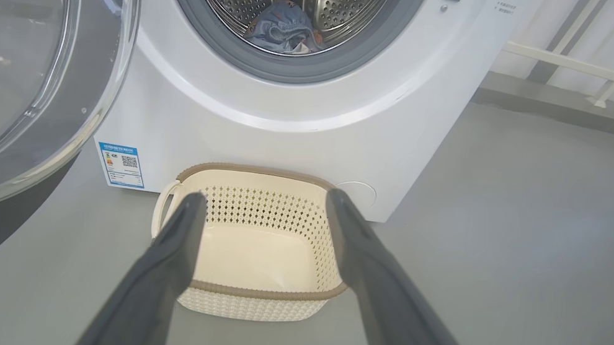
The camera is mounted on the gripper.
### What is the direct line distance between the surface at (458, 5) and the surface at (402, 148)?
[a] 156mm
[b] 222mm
b

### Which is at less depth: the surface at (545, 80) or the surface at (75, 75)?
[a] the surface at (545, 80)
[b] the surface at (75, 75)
b

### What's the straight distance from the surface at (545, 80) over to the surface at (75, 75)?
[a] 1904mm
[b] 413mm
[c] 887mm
a

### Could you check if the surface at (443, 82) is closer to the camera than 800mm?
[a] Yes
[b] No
a

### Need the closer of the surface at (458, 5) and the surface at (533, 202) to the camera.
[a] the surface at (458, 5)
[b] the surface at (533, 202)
a

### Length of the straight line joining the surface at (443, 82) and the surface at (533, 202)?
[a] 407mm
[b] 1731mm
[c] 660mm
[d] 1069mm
c

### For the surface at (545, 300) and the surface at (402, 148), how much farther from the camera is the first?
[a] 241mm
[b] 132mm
b

